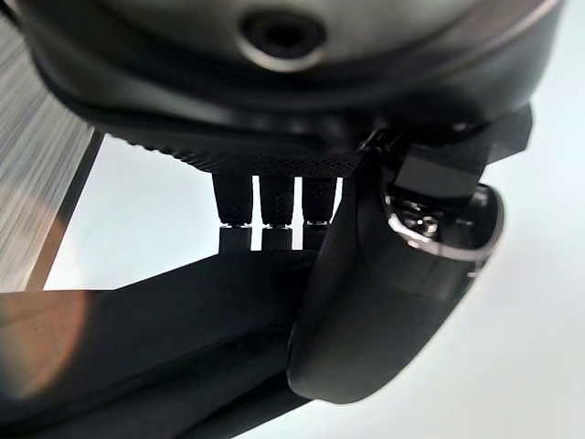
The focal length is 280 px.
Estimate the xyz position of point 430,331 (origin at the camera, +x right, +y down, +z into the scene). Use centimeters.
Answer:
(3.1, 2.5, 6.9)

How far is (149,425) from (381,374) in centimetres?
8.2

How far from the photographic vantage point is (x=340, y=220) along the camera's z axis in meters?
0.067

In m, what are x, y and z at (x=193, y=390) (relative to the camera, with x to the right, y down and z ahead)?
(-0.041, 0.058, 0.101)

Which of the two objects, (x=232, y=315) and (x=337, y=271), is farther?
(x=232, y=315)

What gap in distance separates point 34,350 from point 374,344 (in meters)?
0.119

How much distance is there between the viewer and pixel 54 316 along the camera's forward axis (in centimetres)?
10.4

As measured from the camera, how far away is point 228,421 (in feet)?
0.351

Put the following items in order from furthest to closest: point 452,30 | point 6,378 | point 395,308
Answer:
point 6,378
point 395,308
point 452,30

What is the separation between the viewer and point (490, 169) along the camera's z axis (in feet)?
1.184

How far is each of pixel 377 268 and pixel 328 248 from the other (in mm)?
15

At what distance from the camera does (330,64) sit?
0.045 meters

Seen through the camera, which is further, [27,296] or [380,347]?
[27,296]

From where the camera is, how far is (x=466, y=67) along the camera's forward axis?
0.045m

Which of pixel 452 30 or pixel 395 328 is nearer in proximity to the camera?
pixel 452 30

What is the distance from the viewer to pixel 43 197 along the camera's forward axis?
0.765m

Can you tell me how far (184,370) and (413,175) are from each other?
3.89 inches

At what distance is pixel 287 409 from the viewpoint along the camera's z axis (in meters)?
0.112

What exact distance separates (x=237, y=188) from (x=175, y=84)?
0.084 metres

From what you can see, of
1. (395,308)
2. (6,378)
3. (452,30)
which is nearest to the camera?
(452,30)

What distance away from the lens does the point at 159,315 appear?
0.103m

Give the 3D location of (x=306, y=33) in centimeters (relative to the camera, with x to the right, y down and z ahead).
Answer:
(0.0, -3.0, 4.2)

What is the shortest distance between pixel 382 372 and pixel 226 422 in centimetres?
6.7
